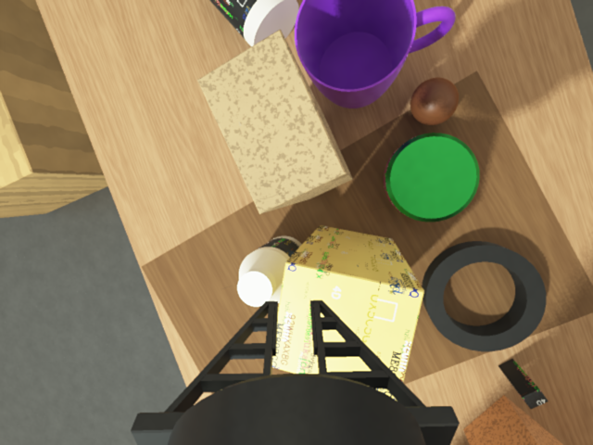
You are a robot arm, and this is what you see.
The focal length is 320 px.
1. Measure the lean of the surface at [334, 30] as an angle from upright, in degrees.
8
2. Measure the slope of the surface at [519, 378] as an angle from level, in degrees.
90
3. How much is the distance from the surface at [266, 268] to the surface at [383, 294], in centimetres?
12.3
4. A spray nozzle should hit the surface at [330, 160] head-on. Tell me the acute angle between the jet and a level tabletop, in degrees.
90
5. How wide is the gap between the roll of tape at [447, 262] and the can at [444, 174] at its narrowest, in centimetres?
3.5
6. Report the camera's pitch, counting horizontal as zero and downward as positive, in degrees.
77
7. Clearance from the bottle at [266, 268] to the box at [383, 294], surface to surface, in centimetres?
0.7
